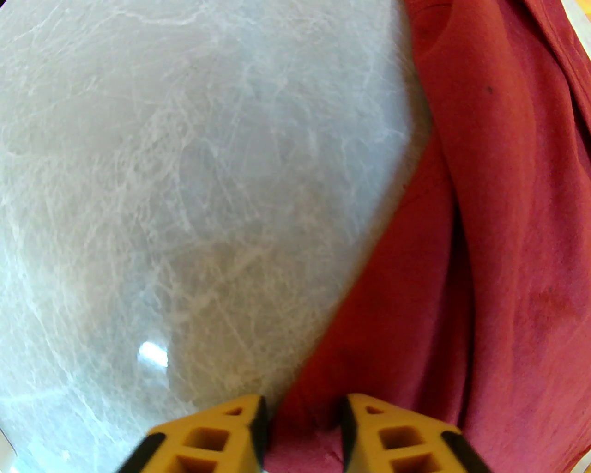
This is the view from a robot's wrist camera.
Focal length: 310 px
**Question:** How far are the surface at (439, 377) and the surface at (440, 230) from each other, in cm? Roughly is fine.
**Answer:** 5 centimeters

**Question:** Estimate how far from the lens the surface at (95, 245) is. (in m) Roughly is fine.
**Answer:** 0.08 meters

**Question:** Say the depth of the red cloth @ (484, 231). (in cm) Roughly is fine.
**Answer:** 9 centimeters

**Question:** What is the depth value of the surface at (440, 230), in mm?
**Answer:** 90 millimeters

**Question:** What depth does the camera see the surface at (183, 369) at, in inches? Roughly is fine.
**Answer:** 3 inches

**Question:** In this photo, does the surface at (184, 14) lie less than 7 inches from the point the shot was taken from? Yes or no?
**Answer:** yes

